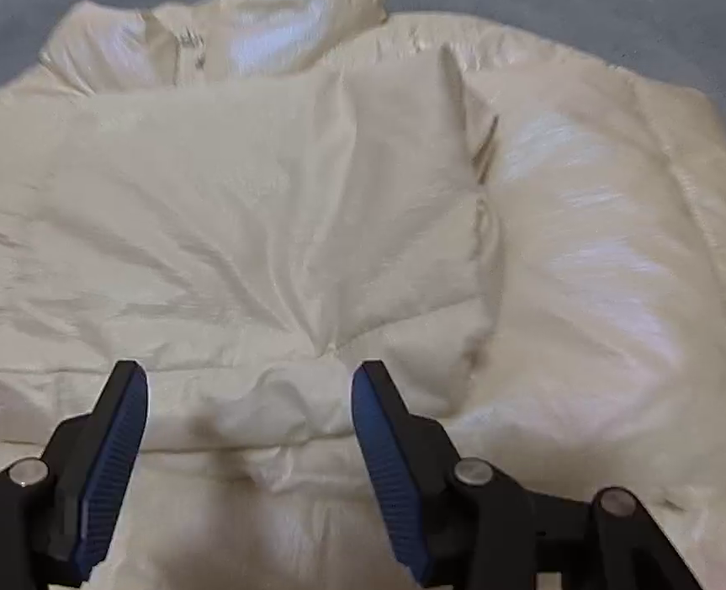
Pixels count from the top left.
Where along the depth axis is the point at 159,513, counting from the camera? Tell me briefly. The depth is 166 millimeters.
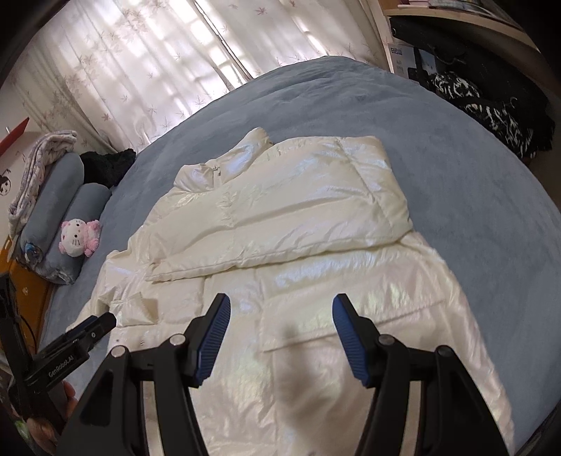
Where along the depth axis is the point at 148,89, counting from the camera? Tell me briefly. The depth is 891 millimeters.
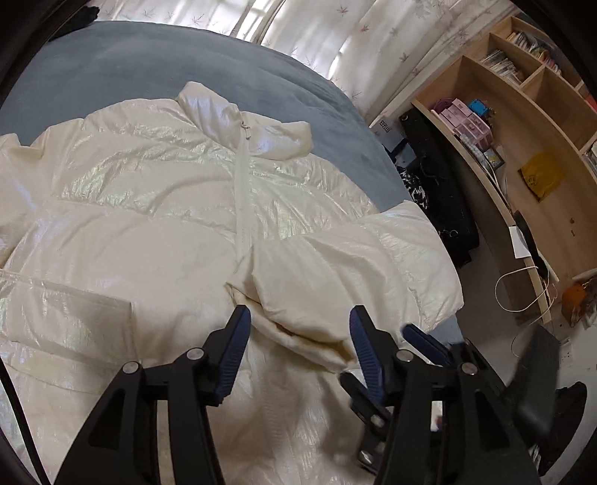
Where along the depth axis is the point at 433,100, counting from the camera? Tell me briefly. The depth is 900 millimeters.
